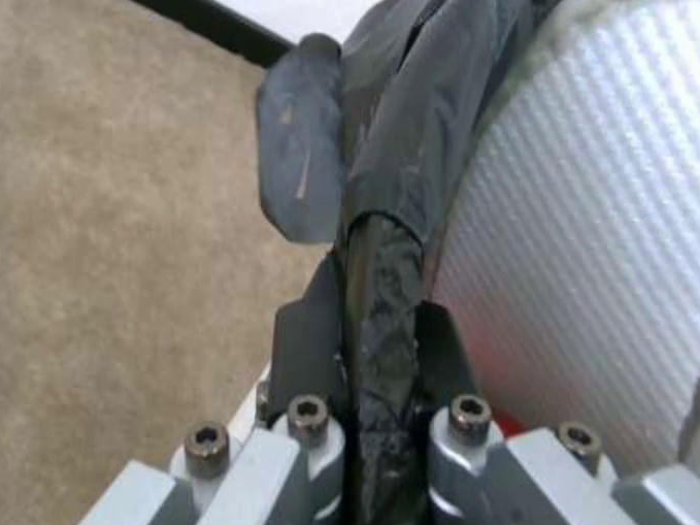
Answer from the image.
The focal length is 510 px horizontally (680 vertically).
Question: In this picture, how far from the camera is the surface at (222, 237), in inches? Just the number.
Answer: 26.0

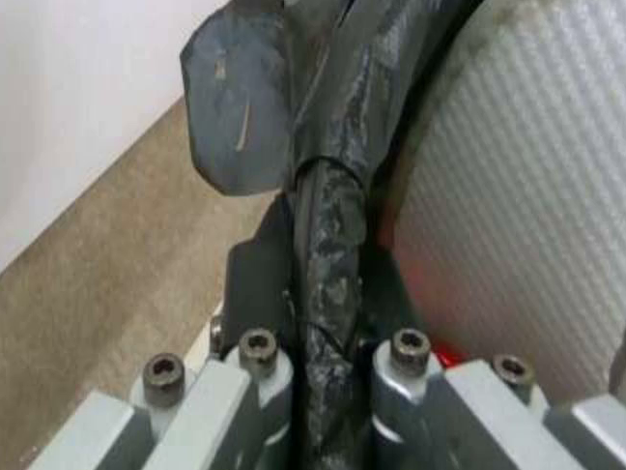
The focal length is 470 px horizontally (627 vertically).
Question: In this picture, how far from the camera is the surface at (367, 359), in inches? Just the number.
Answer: 4.0

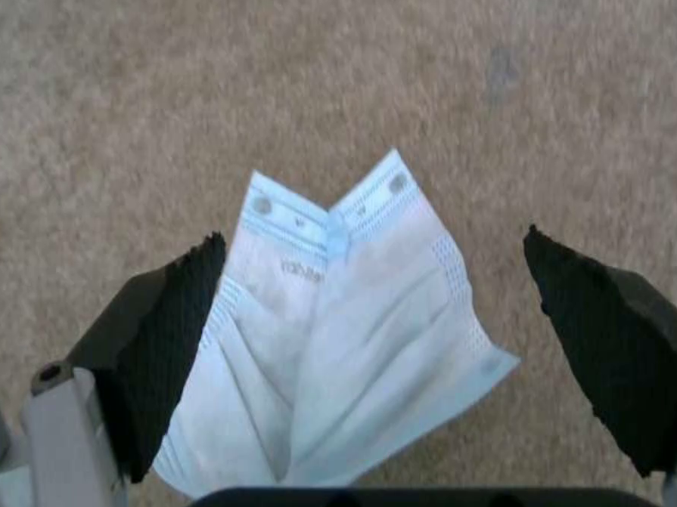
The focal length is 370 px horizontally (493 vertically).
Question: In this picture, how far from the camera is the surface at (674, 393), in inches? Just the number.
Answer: 2.8

